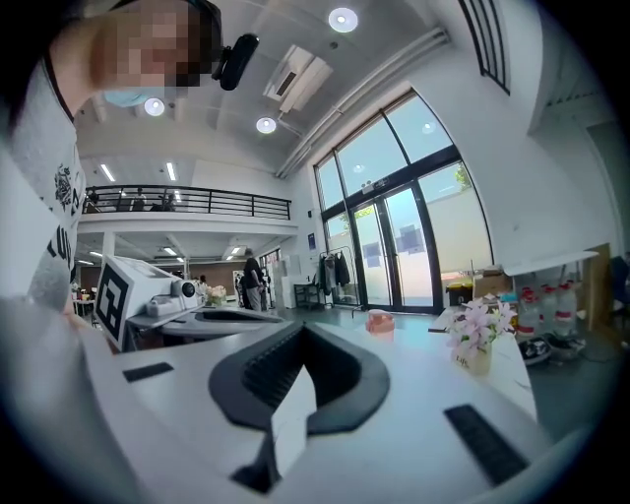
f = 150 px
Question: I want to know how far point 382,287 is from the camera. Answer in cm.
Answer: It's roughly 281.0 cm from the lens.

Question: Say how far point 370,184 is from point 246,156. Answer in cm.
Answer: I'd say 393.4 cm.

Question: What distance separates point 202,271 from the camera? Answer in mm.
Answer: It's about 5113 mm away.

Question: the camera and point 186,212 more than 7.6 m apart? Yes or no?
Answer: No

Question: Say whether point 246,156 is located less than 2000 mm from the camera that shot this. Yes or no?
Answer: No

